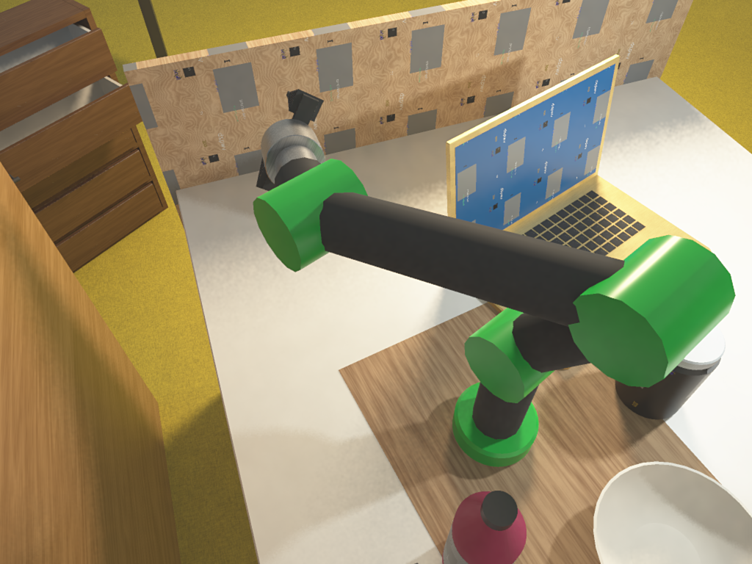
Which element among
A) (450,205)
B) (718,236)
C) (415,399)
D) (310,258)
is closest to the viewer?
(310,258)

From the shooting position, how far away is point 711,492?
64.3cm

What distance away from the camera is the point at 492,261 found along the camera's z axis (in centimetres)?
44.6

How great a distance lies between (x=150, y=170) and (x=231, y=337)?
1231mm

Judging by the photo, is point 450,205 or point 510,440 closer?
point 510,440

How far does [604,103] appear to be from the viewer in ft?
3.003

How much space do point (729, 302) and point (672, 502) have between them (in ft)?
1.181

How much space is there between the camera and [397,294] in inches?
34.30

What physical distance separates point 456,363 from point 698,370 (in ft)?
0.961

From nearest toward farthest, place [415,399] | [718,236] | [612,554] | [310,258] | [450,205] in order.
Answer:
[310,258], [612,554], [415,399], [450,205], [718,236]

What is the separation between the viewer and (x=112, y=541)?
0.897 metres

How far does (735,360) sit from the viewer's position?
796 mm

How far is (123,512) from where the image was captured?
99.0 cm

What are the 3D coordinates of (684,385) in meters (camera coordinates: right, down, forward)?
(0.358, 0.120, 0.665)

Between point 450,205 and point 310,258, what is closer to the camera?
point 310,258

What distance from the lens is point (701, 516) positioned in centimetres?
64.9

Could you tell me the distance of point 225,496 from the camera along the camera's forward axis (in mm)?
1368

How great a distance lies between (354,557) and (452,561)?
12.3 centimetres

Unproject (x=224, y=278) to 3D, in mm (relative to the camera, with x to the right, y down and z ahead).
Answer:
(-236, -5, 893)

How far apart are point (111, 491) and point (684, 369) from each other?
887 mm

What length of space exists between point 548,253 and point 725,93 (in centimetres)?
248.9

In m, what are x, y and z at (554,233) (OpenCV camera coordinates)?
(0.289, -0.079, 0.931)

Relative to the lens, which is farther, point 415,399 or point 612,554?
point 415,399
